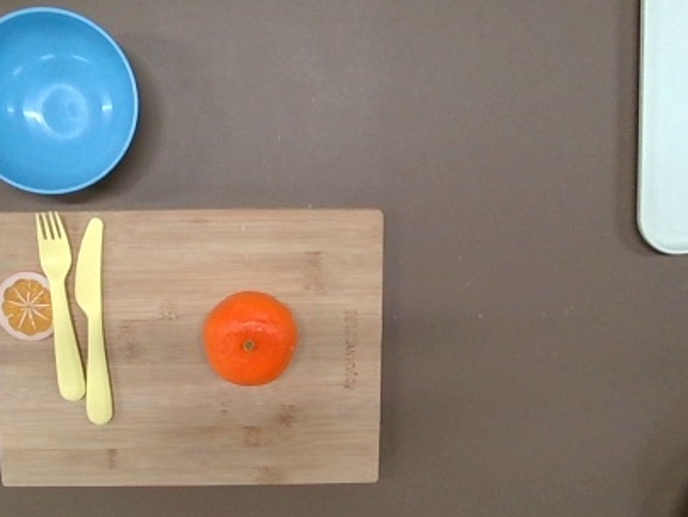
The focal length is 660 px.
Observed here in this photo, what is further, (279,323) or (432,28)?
(432,28)

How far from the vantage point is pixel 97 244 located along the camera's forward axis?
522 mm

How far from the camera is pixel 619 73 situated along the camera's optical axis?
1.888ft

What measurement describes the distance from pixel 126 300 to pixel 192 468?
15.8cm

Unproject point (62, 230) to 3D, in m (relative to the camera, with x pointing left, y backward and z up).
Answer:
(0.230, -0.517, 0.023)

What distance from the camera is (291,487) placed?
0.58 m

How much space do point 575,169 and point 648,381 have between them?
0.659ft

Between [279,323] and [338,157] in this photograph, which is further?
[338,157]

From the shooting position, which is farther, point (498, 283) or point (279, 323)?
point (498, 283)

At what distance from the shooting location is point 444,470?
59.4cm

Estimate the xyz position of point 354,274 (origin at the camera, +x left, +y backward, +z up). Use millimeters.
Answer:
(-7, -553, -14)

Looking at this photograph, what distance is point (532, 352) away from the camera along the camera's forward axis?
0.59 metres

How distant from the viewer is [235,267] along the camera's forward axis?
54.0 cm

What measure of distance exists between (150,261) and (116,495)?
21.6cm

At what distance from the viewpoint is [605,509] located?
618 mm

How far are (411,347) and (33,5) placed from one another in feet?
1.38

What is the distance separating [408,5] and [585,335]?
1.042ft

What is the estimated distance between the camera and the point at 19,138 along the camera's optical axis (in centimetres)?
50.2

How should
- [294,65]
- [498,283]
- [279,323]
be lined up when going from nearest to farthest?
[279,323]
[294,65]
[498,283]

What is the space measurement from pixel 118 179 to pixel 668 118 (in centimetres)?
46.1

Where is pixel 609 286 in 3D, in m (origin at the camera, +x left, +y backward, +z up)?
(-0.227, -0.595, -0.025)

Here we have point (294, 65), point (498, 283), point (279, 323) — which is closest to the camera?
point (279, 323)

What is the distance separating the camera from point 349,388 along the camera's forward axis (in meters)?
0.56
